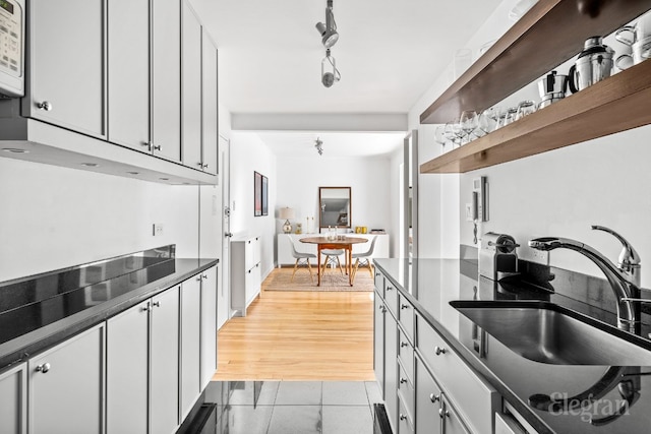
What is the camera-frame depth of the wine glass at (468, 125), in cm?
195.3
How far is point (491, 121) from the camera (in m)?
1.878
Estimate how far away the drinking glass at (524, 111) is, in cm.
163.7
